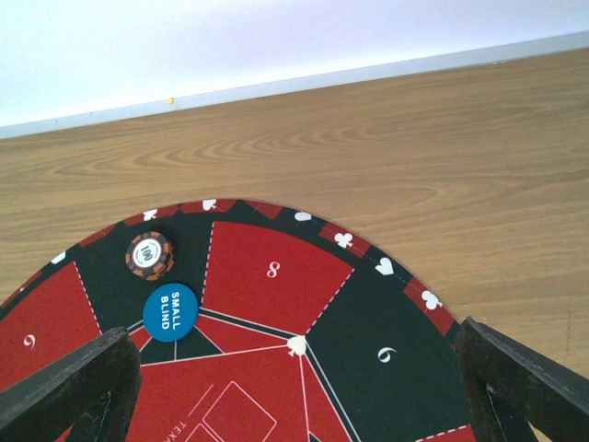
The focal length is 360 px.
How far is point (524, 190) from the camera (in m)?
0.304
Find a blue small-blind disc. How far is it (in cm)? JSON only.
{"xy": [170, 308], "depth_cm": 30.2}
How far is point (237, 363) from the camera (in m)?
0.280
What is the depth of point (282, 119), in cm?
37.2
